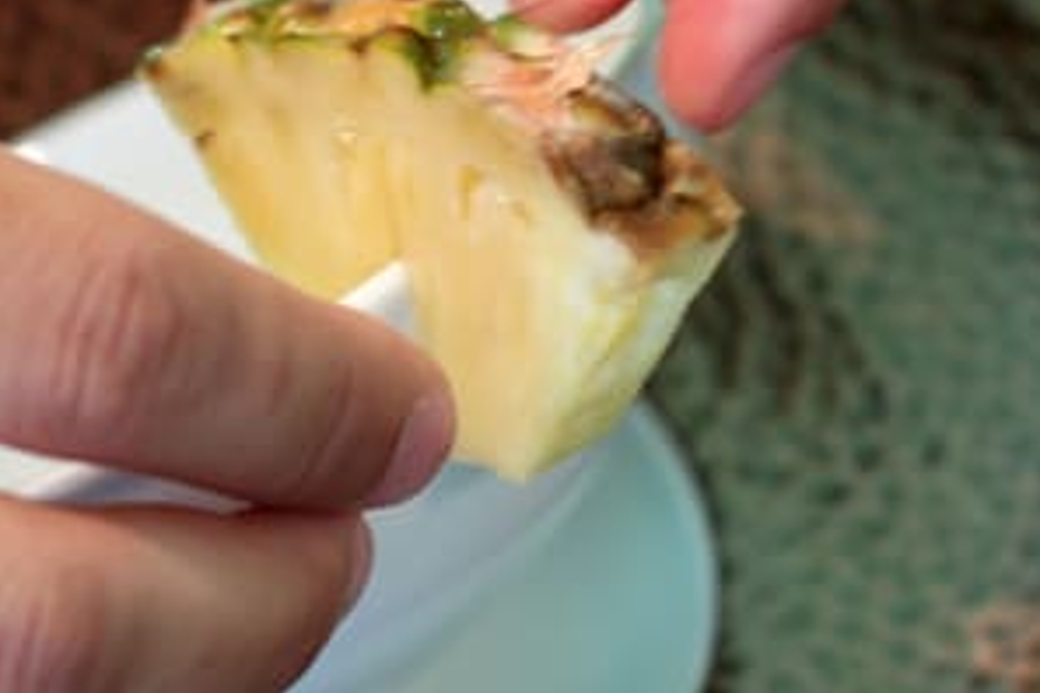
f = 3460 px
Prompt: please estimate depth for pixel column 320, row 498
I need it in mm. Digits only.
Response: 308

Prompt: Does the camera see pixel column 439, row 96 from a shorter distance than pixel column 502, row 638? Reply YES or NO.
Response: YES

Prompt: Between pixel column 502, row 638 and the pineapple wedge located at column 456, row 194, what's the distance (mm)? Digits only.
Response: 105

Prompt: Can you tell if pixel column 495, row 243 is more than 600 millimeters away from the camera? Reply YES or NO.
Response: NO

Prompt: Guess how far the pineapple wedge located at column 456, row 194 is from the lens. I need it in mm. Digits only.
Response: 333

